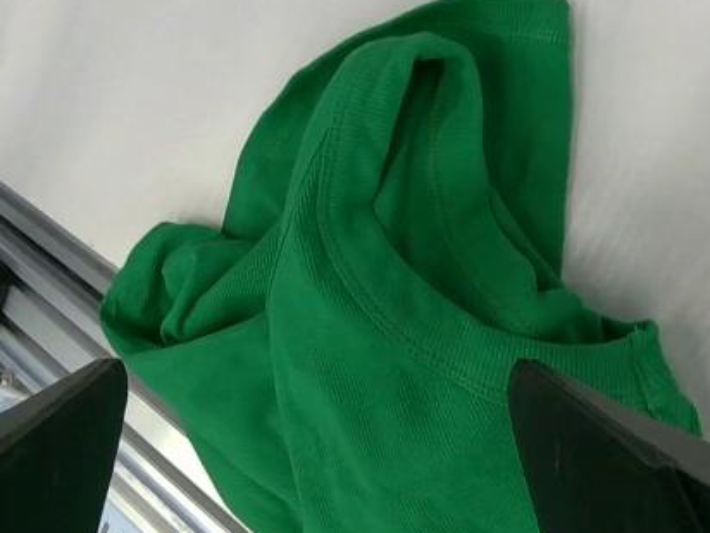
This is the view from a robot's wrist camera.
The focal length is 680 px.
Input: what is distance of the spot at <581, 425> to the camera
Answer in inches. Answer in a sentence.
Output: Measured from the camera, the spot at <581, 425> is 4.3 inches away.
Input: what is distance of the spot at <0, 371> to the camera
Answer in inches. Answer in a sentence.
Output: Measured from the camera, the spot at <0, 371> is 17.5 inches away.
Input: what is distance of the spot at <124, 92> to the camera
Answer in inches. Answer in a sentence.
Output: Measured from the camera, the spot at <124, 92> is 15.4 inches away.
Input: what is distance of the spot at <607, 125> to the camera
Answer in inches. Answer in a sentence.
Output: Measured from the camera, the spot at <607, 125> is 10.6 inches away.
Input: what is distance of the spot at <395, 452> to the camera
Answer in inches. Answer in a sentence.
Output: Measured from the camera, the spot at <395, 452> is 9.5 inches away.
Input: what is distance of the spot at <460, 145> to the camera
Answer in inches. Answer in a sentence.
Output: Measured from the camera, the spot at <460, 145> is 10.2 inches away.
